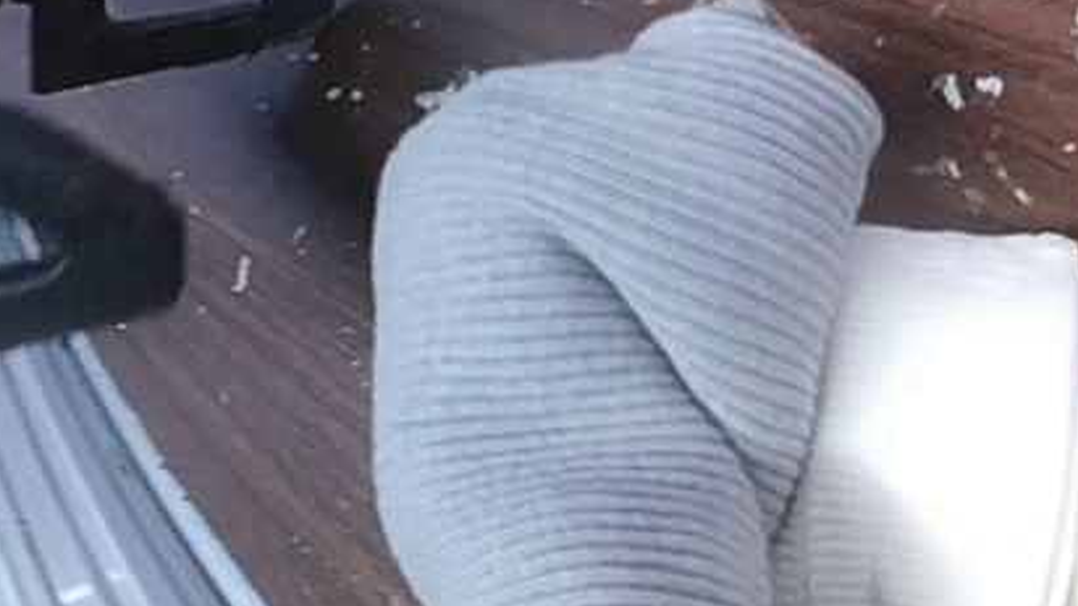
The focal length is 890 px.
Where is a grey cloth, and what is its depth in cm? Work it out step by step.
Position in the image: (612, 237)
Edge pixels: (376, 380), (801, 462)
Apparent span = sqrt((801 - 376)^2 + (462 - 380)^2) = 433 px
True span ≈ 3.7 cm
Depth = focal length * true span / apparent span = 890 * 3.7 / 433 = 7.6 cm
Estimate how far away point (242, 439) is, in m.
0.168
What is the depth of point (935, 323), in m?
0.069
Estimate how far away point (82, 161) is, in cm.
8.8
